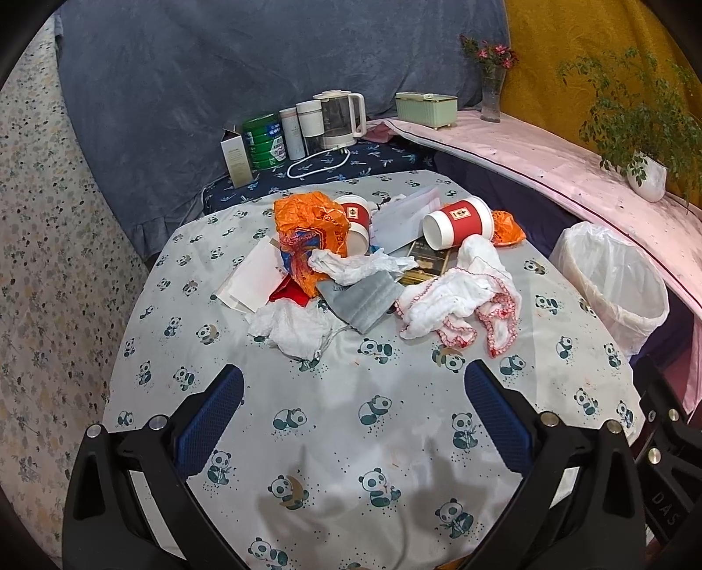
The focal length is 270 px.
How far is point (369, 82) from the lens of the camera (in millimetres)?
852

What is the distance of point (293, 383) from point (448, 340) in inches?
6.47

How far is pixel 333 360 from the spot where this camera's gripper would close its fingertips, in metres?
0.145

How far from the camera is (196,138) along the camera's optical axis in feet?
2.240

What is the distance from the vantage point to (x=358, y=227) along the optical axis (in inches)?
13.68

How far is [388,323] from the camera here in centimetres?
29.5

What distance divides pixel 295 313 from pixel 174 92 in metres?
0.821

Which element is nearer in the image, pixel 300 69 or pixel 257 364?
pixel 257 364

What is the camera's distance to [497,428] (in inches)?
2.95

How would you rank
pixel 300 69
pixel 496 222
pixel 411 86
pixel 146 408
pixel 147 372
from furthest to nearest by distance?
pixel 411 86 > pixel 300 69 > pixel 496 222 > pixel 147 372 > pixel 146 408

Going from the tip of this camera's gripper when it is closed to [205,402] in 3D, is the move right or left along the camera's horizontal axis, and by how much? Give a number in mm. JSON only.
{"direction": "left", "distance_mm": 51}

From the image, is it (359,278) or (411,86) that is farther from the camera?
(411,86)

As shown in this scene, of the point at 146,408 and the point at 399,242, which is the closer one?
the point at 146,408

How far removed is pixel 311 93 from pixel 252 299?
33.73 inches

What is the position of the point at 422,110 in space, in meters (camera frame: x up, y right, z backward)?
(0.575, 0.234, -0.738)

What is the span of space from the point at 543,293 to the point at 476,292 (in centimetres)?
12.2

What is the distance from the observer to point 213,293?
1.189 ft

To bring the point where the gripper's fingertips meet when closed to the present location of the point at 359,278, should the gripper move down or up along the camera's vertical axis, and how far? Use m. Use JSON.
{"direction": "up", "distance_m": 0.042}

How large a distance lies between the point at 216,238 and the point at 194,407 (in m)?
0.476

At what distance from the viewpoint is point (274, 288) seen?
1.157ft

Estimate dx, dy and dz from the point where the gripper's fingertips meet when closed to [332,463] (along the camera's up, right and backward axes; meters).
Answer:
(-0.117, -0.016, -0.061)

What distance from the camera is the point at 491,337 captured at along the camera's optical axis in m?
0.258

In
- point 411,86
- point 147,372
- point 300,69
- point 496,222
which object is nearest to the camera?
point 147,372

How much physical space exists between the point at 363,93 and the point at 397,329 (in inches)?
39.31

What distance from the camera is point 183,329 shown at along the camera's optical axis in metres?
0.315

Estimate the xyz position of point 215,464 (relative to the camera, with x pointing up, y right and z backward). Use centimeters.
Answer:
(-17.1, -12.9, -19.0)

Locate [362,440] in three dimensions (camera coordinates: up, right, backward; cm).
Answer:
(-13.4, 0.9, -20.5)
